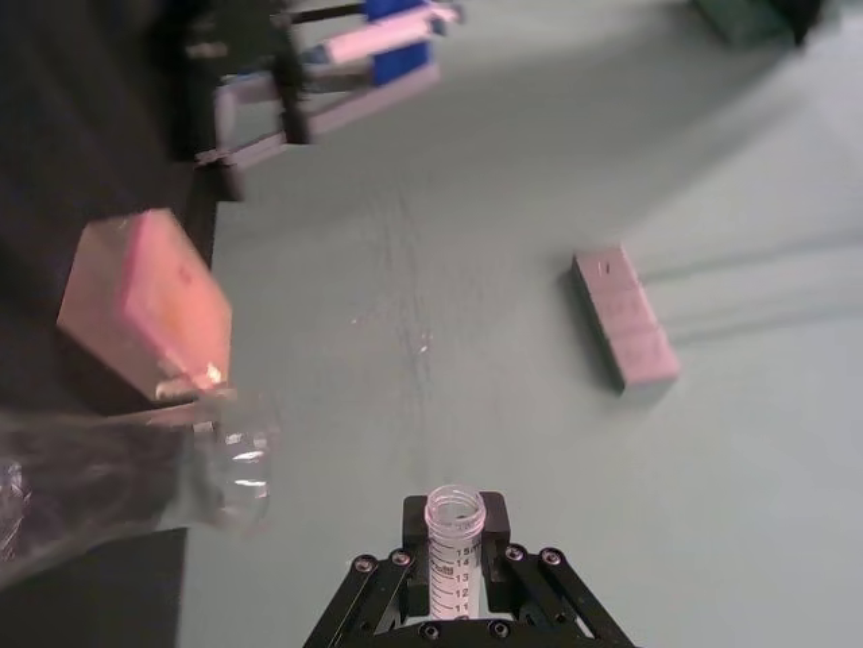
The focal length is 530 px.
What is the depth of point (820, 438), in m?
0.74
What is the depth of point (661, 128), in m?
1.09
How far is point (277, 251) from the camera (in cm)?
100.0
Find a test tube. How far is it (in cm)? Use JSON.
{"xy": [453, 506], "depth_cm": 15.2}
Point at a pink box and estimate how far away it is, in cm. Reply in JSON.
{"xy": [144, 307], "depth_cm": 31.2}
